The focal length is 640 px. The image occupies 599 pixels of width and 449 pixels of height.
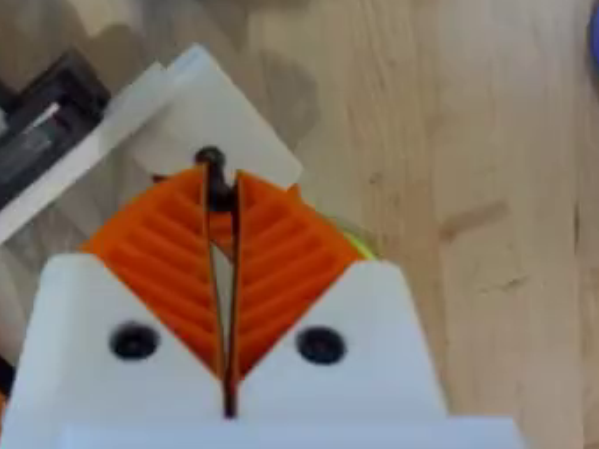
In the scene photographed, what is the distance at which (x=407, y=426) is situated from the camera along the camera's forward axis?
0.104 meters

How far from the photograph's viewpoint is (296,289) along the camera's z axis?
136 mm

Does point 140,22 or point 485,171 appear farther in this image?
point 485,171

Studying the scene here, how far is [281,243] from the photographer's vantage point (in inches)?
5.83

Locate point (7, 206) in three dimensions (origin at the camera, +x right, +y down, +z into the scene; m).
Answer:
(-0.086, -0.005, 0.181)

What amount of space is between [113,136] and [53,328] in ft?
0.278

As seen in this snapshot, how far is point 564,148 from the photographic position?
1.427 feet

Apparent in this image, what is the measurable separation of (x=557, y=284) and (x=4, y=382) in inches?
14.68

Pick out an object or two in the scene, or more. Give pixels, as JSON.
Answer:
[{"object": "screw", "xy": [212, 164]}]

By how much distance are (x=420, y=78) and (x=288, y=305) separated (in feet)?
0.971

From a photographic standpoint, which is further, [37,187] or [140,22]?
[140,22]

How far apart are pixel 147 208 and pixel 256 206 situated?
0.027 m

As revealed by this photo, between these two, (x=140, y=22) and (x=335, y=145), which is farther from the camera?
(x=335, y=145)

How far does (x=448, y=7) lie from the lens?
0.385 meters

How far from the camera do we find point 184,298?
5.26 inches

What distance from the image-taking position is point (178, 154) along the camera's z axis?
0.207 meters

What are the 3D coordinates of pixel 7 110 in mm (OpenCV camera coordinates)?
(-88, -34, 184)

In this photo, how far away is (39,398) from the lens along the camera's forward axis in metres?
0.103
